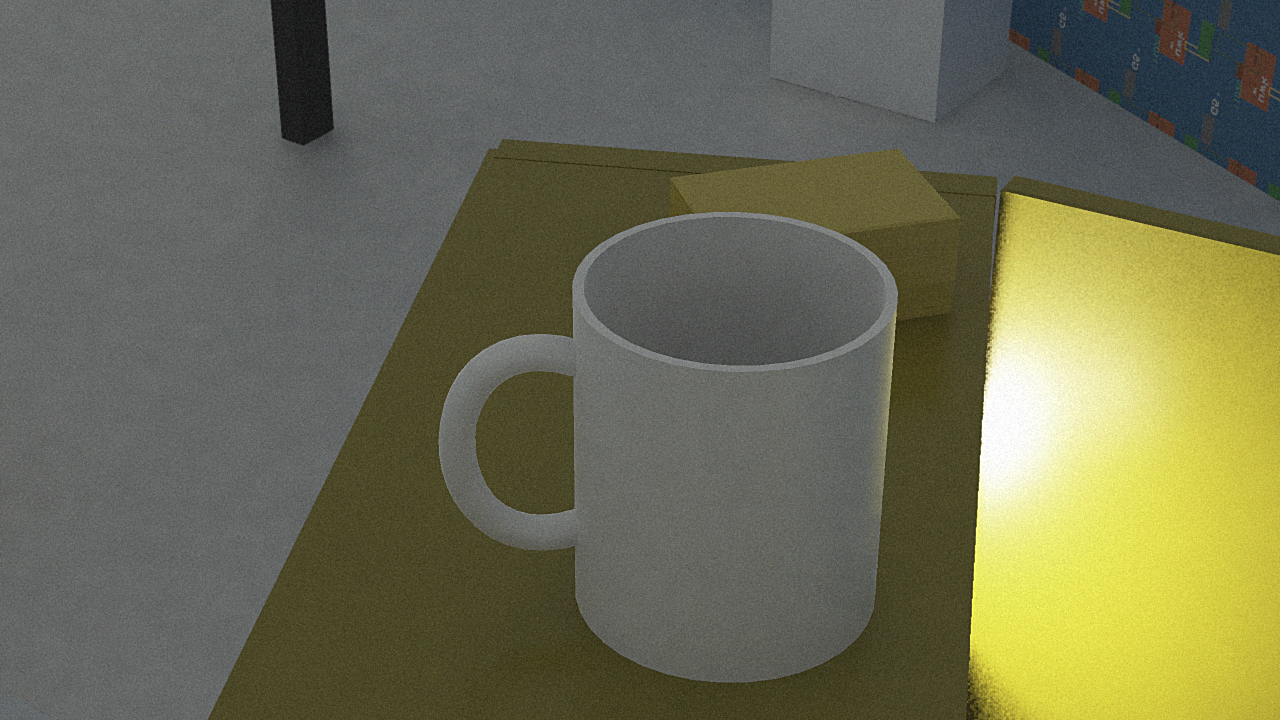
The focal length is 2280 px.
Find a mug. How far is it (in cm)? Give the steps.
Location: (710, 458)
Edge pixels: (645, 666), (679, 216)
Span in the image = sqrt((679 - 645)^2 + (666 - 216)^2) = 451 px
True span ≈ 12.4 cm
Distance = focal length * true span / span in the image = 2280 * 12.4 / 451 = 62.7 cm
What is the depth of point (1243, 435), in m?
0.87
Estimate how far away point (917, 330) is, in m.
0.78
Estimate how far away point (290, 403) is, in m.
3.18
